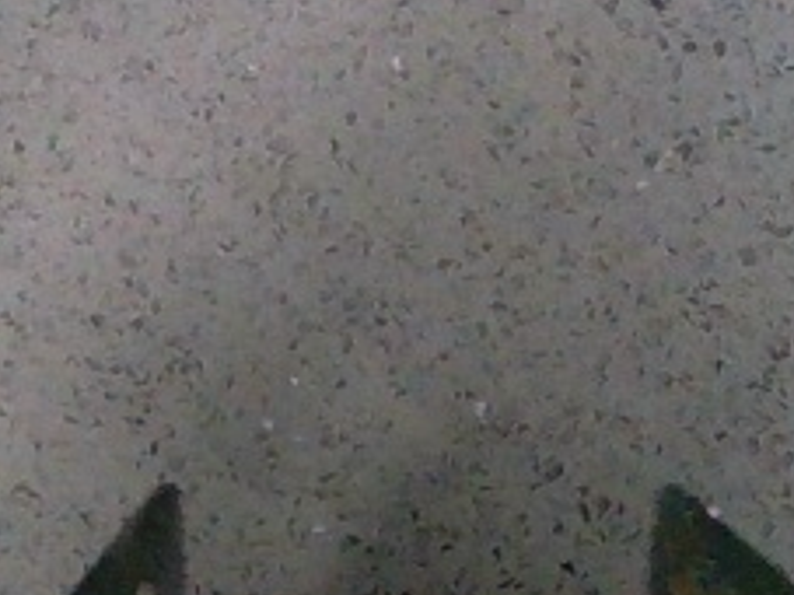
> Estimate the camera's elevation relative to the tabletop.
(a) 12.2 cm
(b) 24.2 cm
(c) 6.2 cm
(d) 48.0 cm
b
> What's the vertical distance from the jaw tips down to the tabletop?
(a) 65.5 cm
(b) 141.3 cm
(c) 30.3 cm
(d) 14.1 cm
d
